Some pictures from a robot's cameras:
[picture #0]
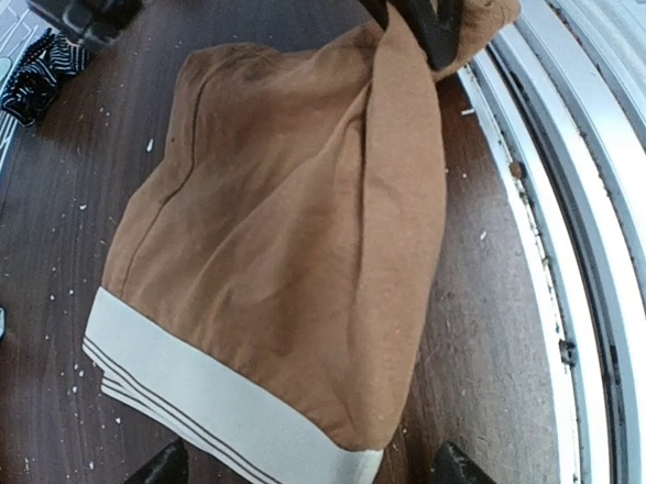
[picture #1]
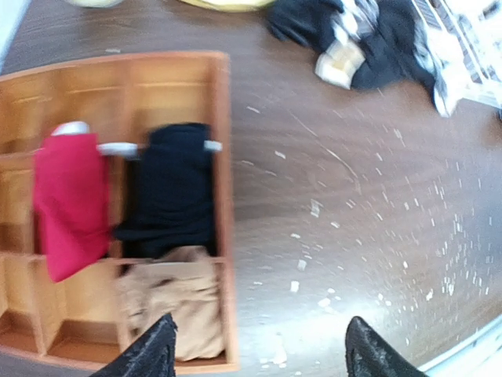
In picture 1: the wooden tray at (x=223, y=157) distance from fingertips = 14 cm.
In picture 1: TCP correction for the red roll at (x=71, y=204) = 13 cm left and 2 cm up.
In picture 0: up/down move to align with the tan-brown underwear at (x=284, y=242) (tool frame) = 4 cm up.
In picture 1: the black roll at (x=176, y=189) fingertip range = 12 cm.
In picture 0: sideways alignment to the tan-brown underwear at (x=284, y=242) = 1 cm left.
